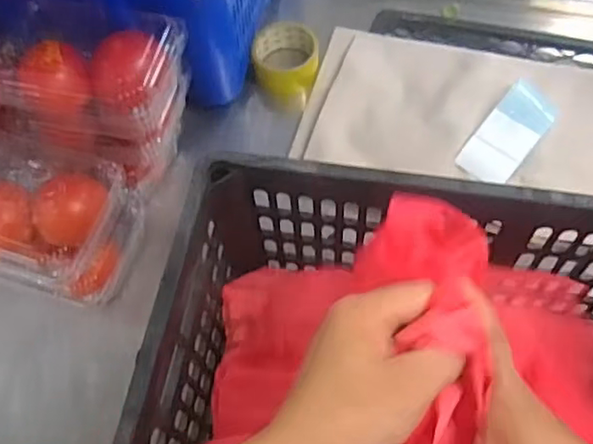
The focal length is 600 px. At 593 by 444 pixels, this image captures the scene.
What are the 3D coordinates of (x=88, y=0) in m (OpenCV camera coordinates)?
(-0.209, -0.223, 0.602)

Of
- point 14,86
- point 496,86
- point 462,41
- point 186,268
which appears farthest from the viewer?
point 462,41

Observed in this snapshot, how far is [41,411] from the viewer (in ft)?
2.030

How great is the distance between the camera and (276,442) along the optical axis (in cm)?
26.2

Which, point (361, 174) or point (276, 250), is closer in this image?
point (361, 174)

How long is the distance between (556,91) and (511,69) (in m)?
0.060

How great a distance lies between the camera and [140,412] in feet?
1.258

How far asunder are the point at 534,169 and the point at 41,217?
53.6 cm

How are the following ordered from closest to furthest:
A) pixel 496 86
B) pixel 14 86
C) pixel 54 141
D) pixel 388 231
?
pixel 388 231, pixel 14 86, pixel 54 141, pixel 496 86

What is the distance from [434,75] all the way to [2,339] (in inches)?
23.84

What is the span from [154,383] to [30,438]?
288 millimetres

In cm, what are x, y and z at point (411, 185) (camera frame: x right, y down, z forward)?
(8.7, -2.7, 45.4)

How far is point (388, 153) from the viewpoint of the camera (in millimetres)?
706

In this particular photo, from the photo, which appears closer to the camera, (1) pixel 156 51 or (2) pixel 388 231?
(2) pixel 388 231

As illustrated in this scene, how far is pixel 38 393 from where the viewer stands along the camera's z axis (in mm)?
627

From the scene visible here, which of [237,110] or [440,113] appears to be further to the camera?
[237,110]

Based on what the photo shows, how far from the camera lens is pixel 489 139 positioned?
0.692m

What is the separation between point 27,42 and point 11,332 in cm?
31.2

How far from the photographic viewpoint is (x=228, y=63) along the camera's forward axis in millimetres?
727

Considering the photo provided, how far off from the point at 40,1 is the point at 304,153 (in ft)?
1.061

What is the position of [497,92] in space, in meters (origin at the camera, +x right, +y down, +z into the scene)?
(0.242, -0.156, 0.721)

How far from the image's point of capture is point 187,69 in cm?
66.4

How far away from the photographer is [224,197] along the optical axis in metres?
0.493
